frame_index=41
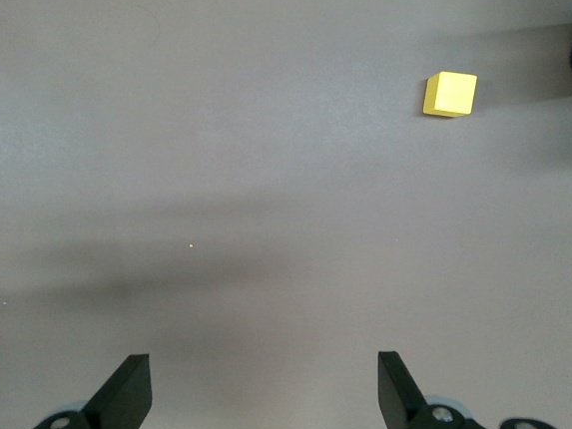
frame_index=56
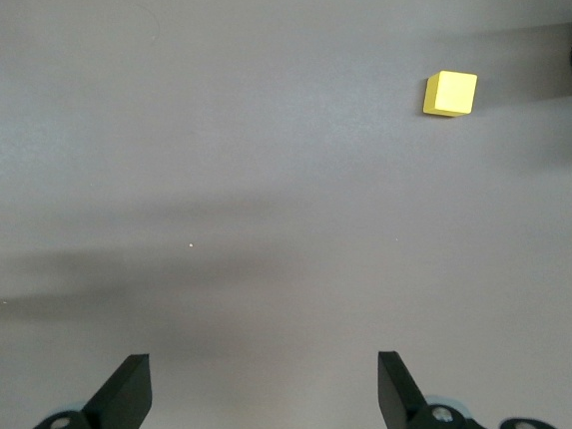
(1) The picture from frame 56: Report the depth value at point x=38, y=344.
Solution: Roughly 62.8 centimetres from the viewpoint.
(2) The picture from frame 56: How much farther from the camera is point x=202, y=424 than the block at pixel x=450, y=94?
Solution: Estimated 14.3 centimetres.
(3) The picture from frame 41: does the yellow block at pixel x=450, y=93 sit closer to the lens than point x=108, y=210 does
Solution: Yes.
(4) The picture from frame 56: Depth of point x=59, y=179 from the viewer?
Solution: 58.2 centimetres.
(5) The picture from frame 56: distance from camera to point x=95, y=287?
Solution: Point x=95, y=287 sits about 61.0 centimetres away.
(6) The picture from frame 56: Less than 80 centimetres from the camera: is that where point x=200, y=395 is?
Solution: Yes.
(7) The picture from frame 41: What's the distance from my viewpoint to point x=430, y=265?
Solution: It's roughly 59.2 centimetres from the lens.
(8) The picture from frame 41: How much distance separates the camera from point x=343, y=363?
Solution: I'd say 62.2 centimetres.
